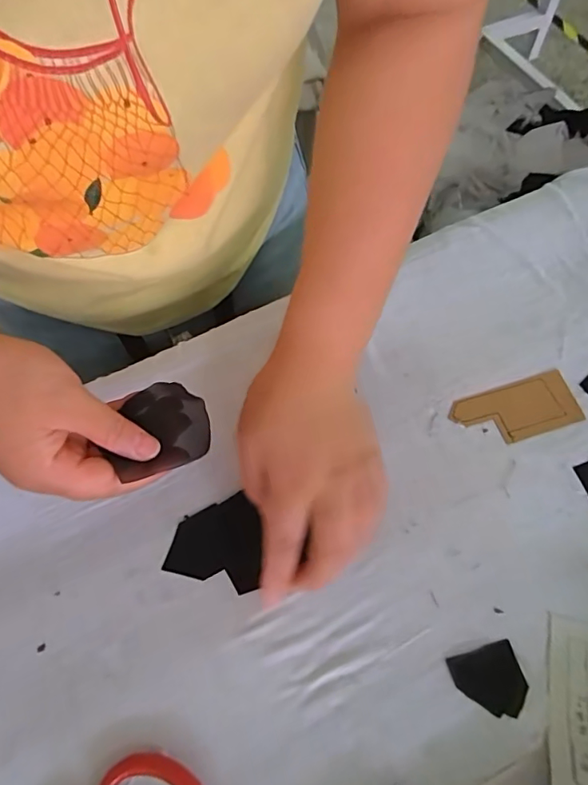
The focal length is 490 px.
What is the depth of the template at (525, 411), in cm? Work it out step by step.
Endpoints: (452, 421), (567, 384)
True size ≈ 8.4 cm
Size in the image = √((567 - 452)² + (421 - 384)²) = 121 px
Distance from the camera = focal length × true size / size in the image = 490 × 8.4 / 121 = 34.0 cm
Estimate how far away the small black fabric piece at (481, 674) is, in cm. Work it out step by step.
Endpoints: (484, 645), (516, 718)
True size ≈ 4.4 cm
Size in the image = √((516 - 484)² + (718 - 645)²) = 80 px
Distance from the camera = focal length × true size / size in the image = 490 × 4.4 / 80 = 26.9 cm
